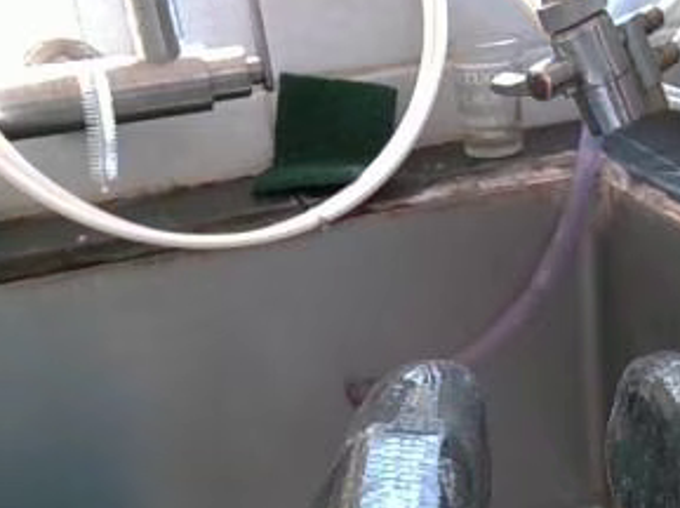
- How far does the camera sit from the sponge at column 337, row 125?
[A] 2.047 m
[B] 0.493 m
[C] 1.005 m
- B
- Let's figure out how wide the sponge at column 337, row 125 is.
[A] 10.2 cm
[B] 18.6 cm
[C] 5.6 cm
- C
